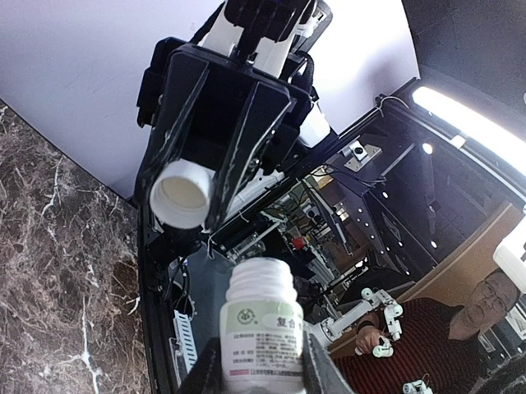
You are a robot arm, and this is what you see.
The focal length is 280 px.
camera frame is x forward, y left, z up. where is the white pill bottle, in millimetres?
(80, -2, -35)
